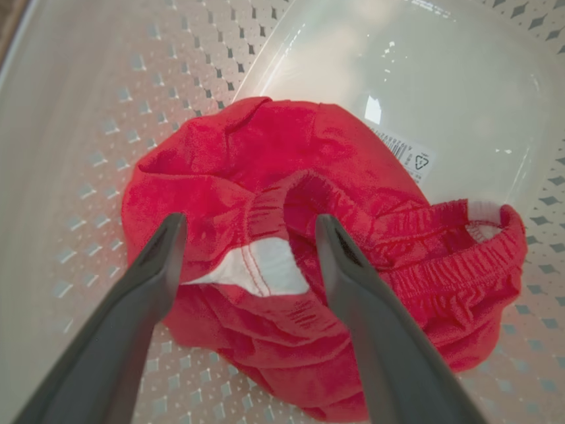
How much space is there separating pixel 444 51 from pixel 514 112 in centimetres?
5.8

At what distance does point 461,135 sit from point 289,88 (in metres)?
0.11

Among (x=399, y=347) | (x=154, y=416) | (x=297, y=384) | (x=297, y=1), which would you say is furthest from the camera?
(x=297, y=1)

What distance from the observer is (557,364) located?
6.47 inches

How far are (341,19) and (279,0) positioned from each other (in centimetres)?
5.2

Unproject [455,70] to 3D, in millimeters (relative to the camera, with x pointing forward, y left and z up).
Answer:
(213, -109, 90)

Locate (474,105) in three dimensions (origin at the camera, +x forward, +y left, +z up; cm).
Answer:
(21.5, -12.1, 6.7)

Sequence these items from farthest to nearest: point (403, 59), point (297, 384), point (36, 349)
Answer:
point (403, 59) > point (297, 384) > point (36, 349)

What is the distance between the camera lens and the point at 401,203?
0.19 metres

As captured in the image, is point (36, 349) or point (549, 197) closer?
point (36, 349)

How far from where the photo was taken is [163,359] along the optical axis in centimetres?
14.3

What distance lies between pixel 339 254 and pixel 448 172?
0.535ft

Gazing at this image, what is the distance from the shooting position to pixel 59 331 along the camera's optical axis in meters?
0.10

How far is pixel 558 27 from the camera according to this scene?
18.5cm

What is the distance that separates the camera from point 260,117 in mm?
176

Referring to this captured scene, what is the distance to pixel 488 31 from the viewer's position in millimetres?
205

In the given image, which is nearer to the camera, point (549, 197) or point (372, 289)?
point (372, 289)

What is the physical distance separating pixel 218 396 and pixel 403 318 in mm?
120

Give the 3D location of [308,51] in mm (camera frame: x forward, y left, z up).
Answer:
(210, -17, 104)

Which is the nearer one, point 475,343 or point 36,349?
point 36,349

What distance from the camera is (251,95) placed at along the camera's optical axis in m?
0.20

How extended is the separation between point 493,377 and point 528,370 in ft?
0.06

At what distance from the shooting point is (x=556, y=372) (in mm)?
163
